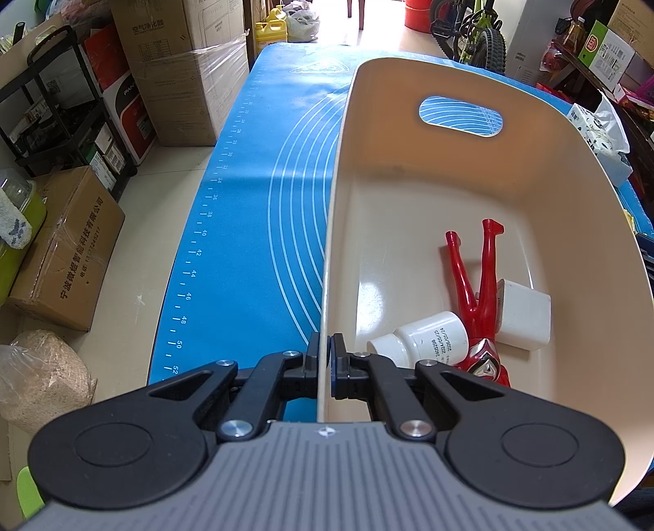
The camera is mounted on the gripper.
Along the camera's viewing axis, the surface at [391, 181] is 27.5 cm out.
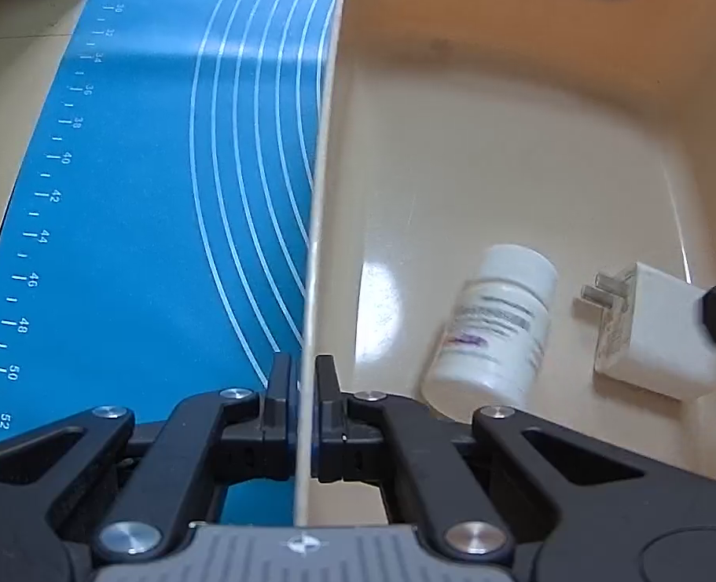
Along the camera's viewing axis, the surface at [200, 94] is 25.2 cm out.
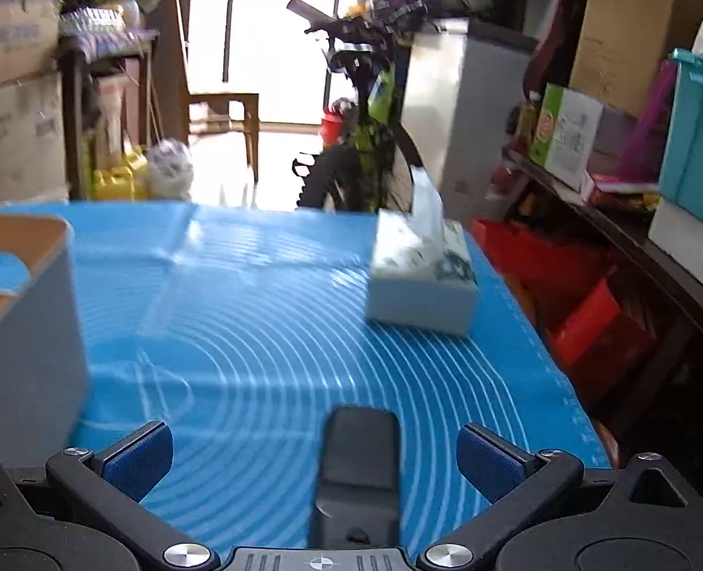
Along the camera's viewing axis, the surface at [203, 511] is 20.1 cm out.
